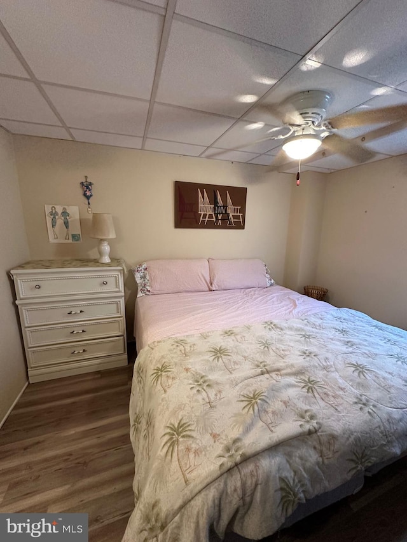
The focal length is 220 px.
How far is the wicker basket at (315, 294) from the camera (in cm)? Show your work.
Endpoints: (303, 288), (327, 295)
Real span: about 34.6 cm
Span in pixels = sqrt((327 - 303)^2 + (295 - 288)^2) = 25 px
Depth = focal length * real span / span in pixels = 220 * 34.6 / 25 = 304.5 cm
